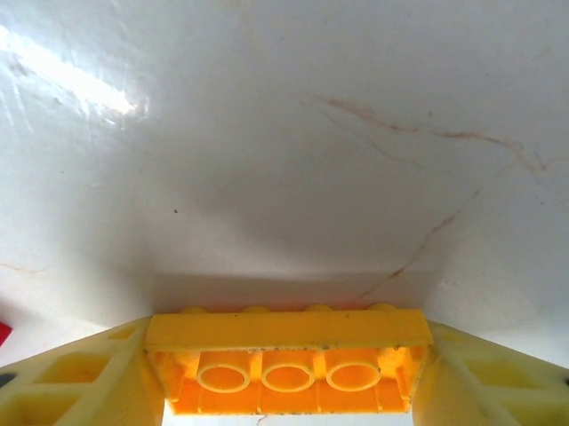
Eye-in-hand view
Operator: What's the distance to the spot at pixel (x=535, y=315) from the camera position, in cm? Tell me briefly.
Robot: Close to 8.9 centimetres.
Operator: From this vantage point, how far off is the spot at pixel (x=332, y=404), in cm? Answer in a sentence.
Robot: The spot at pixel (x=332, y=404) sits about 8.8 centimetres away.
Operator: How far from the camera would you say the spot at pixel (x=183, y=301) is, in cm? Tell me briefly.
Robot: Roughly 8.7 centimetres.
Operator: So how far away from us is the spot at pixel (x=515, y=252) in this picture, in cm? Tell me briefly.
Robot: Approximately 7.6 centimetres.
